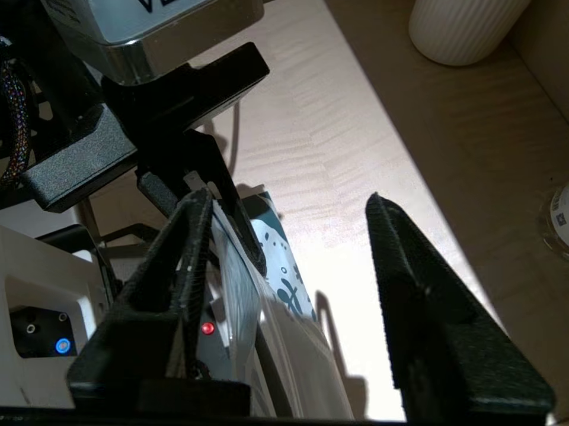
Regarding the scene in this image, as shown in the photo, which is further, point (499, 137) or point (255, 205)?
point (499, 137)

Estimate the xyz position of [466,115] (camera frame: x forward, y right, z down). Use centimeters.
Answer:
(38.0, 17.4, -9.5)

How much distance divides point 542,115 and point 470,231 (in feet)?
0.465

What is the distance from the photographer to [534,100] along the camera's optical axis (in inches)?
15.11

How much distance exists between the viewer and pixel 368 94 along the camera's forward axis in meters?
0.388

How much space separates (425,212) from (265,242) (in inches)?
7.52

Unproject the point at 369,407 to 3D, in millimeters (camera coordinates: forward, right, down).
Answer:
(300, 66, 151)

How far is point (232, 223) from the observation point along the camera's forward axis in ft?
0.573

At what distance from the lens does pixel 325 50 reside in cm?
40.5

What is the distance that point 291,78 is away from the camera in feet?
1.298

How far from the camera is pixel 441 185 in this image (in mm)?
357

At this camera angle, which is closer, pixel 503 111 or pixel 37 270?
pixel 37 270

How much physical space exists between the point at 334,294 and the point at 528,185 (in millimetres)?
202

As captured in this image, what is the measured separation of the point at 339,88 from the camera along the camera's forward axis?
1.282 ft

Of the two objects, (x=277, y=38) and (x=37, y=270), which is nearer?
(x=37, y=270)

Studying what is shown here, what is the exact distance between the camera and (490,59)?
0.400m

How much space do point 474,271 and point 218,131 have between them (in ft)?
0.870

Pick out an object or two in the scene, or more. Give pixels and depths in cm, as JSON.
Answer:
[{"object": "ribbed white cup", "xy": [461, 26], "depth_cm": 34.9}, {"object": "pouch", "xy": [285, 284], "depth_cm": 20.6}]
